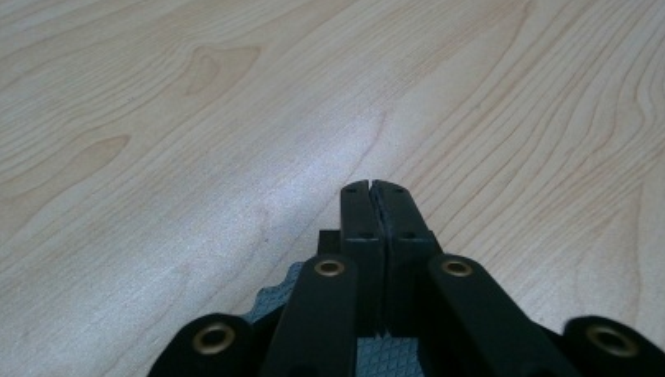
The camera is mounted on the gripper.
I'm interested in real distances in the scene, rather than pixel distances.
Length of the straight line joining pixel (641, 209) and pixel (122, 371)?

Estimated: 200 mm.

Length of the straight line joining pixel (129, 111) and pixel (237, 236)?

Estimated: 70 mm.

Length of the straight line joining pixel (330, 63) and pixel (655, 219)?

Estimated: 151 mm.

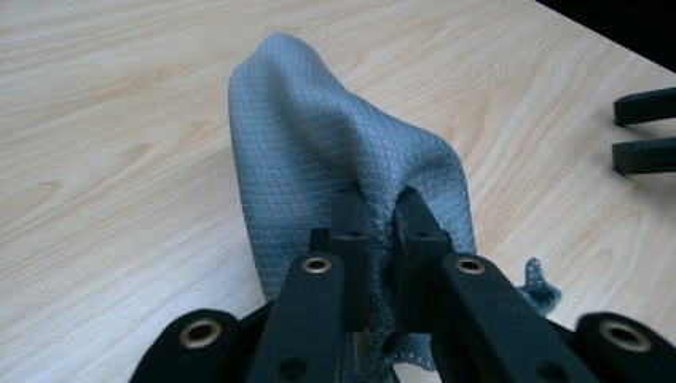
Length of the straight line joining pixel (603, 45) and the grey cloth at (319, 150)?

Estimated: 412 mm.

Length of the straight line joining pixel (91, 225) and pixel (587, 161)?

Estimated: 325 mm.

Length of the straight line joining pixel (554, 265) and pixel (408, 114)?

Estimated: 139 mm.

